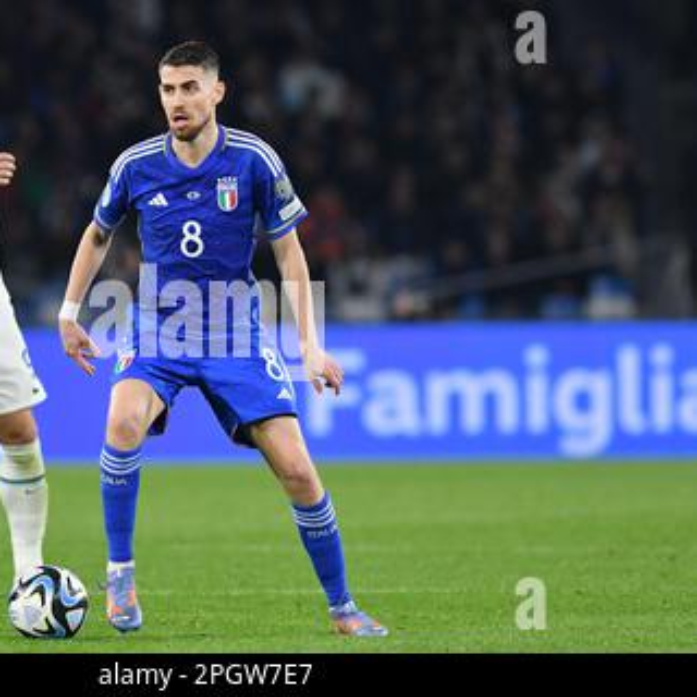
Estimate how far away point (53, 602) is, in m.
16.36
